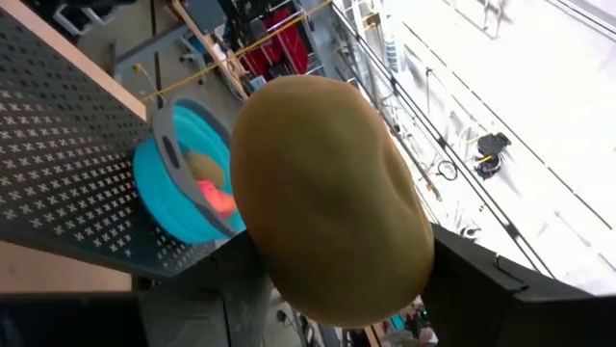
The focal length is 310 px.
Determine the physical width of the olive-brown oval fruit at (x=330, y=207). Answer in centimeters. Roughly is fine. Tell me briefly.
The olive-brown oval fruit at (x=330, y=207): about 5 cm.
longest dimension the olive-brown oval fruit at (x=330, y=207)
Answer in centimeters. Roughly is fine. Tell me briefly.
7 cm, roughly.
